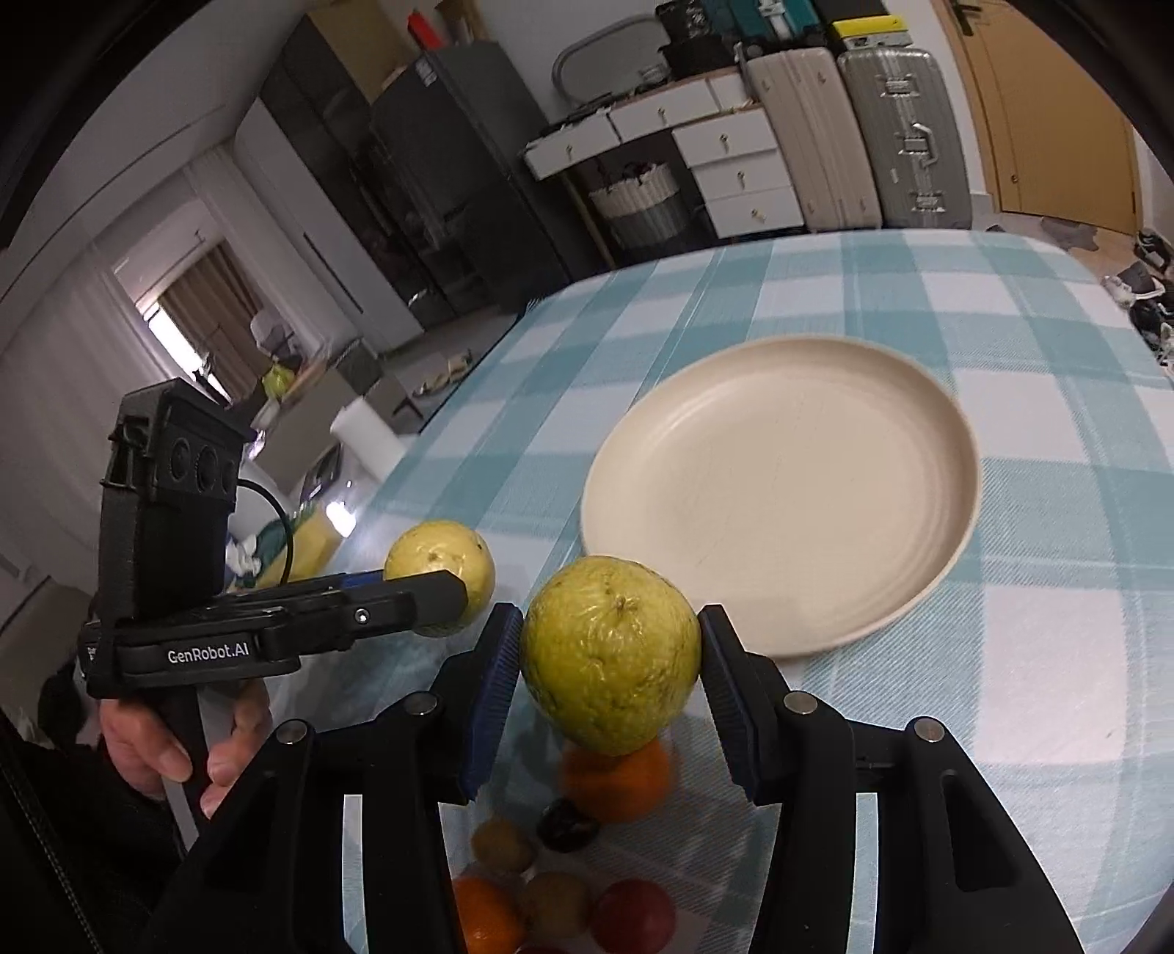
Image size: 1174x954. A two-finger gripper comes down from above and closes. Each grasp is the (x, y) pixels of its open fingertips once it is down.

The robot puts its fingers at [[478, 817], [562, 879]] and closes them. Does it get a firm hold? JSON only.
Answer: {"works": true}

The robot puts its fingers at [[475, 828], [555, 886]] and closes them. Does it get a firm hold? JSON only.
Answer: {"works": true}

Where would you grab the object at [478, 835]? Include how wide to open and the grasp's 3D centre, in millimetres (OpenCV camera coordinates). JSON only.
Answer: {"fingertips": [[473, 817], [566, 881]], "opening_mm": 56, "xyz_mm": [-38, 142, 146]}

